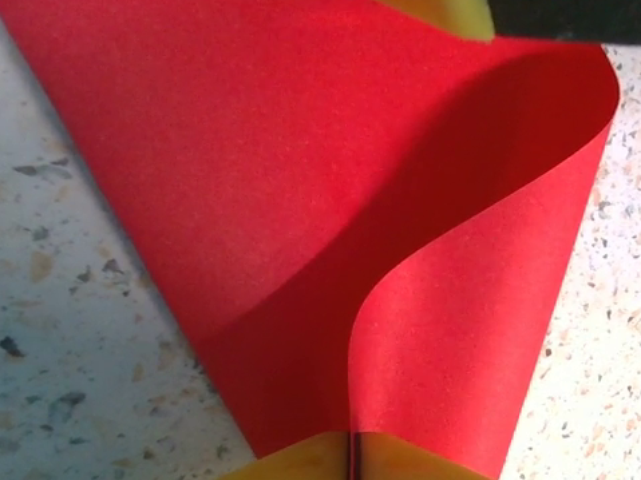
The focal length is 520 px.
Given 0.18 metres, is the surface at (125, 330) nearer the camera than that?
[a] No
[b] Yes
[b]
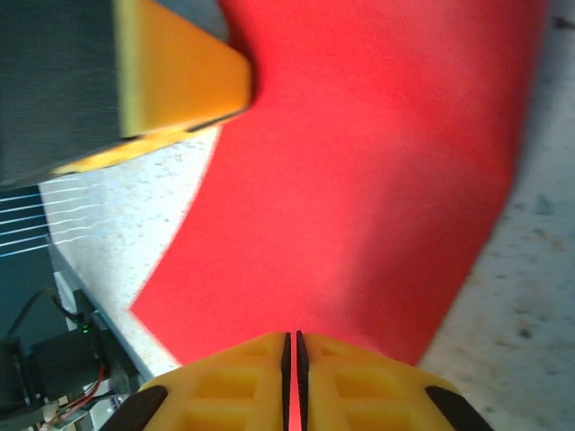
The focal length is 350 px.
Given 0.04 metres, is the surface at (45, 52) nearer the camera than that?
[a] No
[b] Yes
[a]
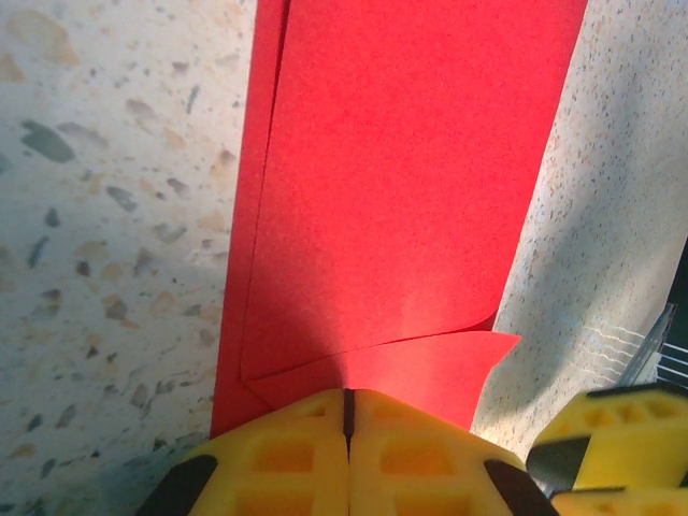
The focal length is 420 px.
Given 0.2 metres, is the surface at (420, 302) nearer the camera than that?
[a] No
[b] Yes
[b]
